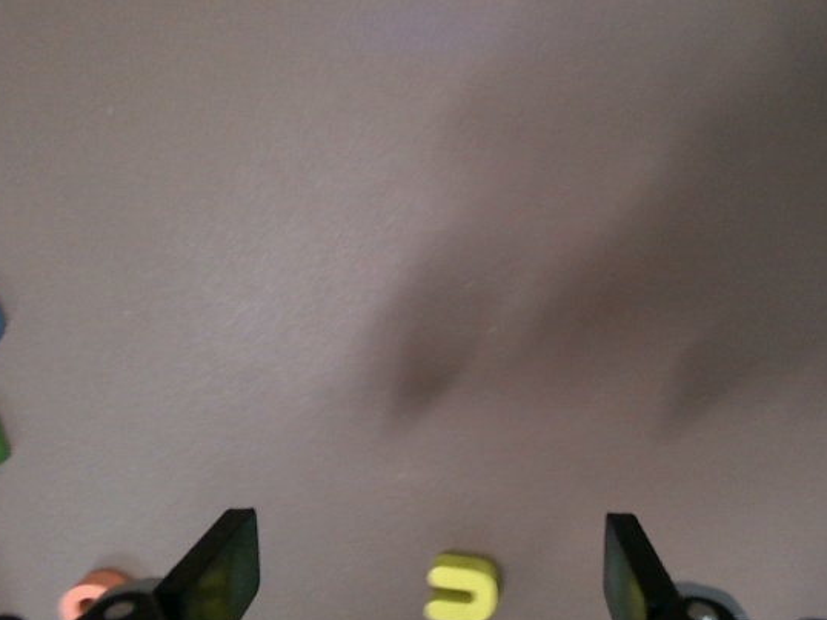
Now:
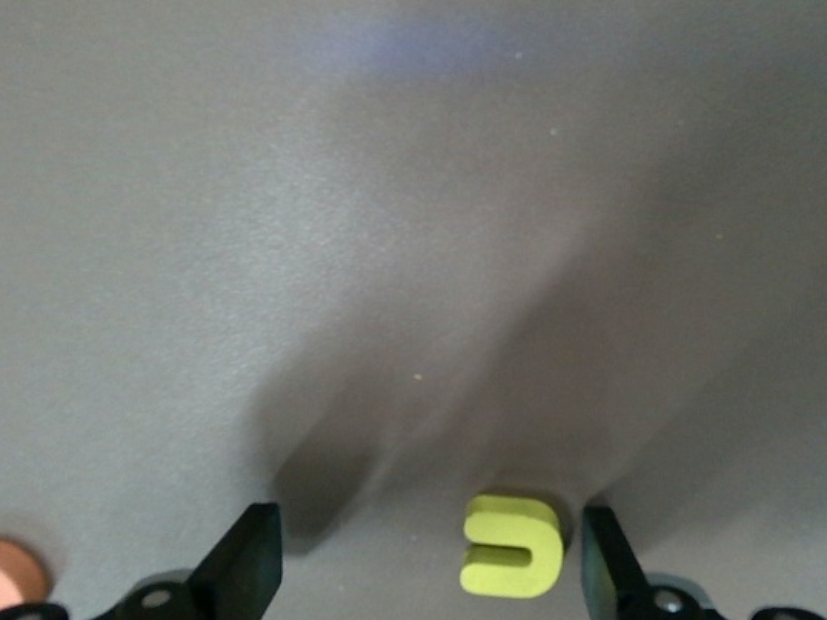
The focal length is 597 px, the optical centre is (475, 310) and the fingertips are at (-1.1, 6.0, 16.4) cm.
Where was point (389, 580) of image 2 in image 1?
[368, 609]
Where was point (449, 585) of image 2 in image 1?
[415, 615]
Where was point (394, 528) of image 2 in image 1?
[373, 566]
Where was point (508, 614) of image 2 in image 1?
out of view
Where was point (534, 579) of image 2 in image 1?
[475, 612]
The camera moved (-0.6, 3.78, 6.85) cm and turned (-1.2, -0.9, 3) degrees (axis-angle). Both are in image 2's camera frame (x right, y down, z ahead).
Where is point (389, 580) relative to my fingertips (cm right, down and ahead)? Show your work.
Match in image 1: (368, 609)
Lens distortion: small, but there's too little parallax to triangulate reliably
Estimated depth: about 15.5 cm
Right of the camera = (x - centre x) * depth / focal length = (389 - 475) * 15.5 / 597 = -2.2 cm
Down from the camera = (y - centre y) * depth / focal length = (580 - 310) * 15.5 / 597 = 7.0 cm
Offset = (right, down, depth) - fingertips = (-2.2, 7.0, 15.5) - (-1.1, 6.0, 16.4) = (-1.1, 1.0, -0.9) cm
Would the fingertips close on that exact spot? yes
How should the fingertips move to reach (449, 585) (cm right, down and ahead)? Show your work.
Match in image 1: (415, 615)
Lens distortion: small, but there's too little parallax to triangulate reliably
Estimated depth: about 15.5 cm
Right of the camera = (x - centre x) * depth / focal length = (449 - 475) * 15.5 / 597 = -0.7 cm
Down from the camera = (y - centre y) * depth / focal length = (585 - 310) * 15.5 / 597 = 7.1 cm
Offset = (right, down, depth) - fingertips = (-0.7, 7.1, 15.5) - (-1.1, 6.0, 16.4) = (0.4, 1.1, -0.9) cm
Would the fingertips close on that exact spot? maybe
